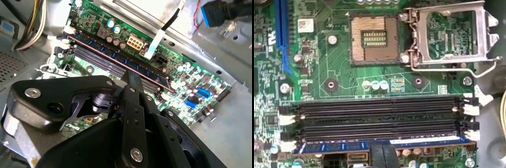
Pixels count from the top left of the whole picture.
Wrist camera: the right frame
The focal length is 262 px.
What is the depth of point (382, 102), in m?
0.22
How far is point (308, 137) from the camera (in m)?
0.21
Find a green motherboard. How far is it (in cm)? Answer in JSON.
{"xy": [330, 76], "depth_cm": 22.2}
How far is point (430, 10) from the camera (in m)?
0.21
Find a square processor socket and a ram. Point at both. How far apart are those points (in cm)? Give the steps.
Square processor socket: at (376, 37), depth ~ 22.2 cm
Ram: at (337, 145), depth ~ 20.4 cm
Gap in the image plane ~ 9.3 cm
Depth gap = 22.2 - 20.4 = 1.8 cm
Distance = sqrt(gap in the image plane**2 + depth gap**2) = sqrt(9.3**2 + 1.8**2) = 9.5 cm
